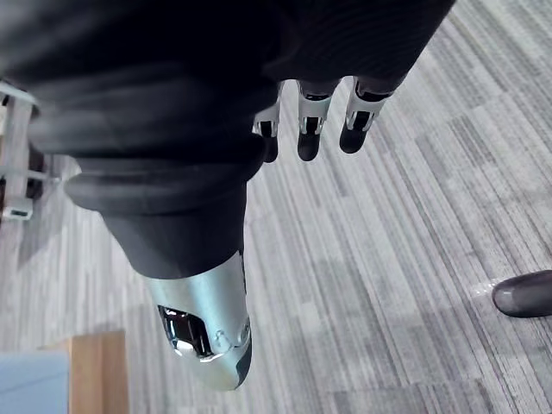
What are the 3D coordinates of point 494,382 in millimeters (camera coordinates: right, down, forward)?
(385, 285, 443)

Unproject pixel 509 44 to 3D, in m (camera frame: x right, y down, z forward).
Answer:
(0.516, -0.370, 0.554)

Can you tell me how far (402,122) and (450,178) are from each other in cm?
17.5

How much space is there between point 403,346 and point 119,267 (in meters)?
1.181

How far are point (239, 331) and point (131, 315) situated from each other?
3.908 feet

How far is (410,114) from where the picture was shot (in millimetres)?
621

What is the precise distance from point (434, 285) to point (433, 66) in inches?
19.99

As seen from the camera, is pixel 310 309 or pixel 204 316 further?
pixel 310 309

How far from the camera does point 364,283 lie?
58.8 cm

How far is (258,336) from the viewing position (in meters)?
0.709

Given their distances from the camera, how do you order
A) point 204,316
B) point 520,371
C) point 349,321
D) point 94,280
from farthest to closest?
1. point 94,280
2. point 349,321
3. point 520,371
4. point 204,316

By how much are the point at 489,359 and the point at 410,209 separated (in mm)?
301

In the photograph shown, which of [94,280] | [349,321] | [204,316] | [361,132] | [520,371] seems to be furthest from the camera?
[94,280]

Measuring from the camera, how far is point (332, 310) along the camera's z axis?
2.013ft

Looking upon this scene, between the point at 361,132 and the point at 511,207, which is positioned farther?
the point at 511,207

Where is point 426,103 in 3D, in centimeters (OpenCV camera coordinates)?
(36.2, -26.0, 60.8)

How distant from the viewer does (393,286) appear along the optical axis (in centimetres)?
55.7

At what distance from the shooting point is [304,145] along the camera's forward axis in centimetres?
17.7

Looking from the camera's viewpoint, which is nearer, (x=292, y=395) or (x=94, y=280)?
(x=292, y=395)

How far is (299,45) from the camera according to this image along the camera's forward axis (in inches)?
2.22

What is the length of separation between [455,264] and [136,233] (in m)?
0.606

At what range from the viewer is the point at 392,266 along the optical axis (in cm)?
56.6

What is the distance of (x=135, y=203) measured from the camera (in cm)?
5.6
